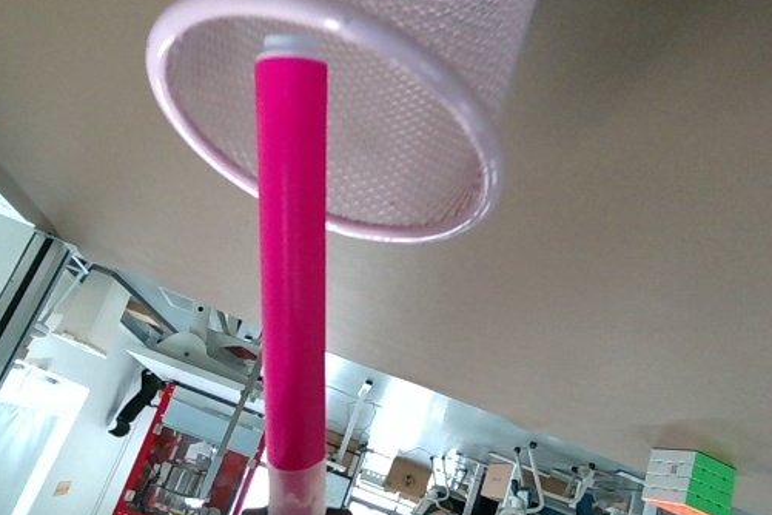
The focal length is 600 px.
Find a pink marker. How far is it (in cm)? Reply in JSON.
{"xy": [292, 77], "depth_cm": 11.1}
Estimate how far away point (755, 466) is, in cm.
59.7
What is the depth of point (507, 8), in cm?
12.4
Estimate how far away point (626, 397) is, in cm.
53.9
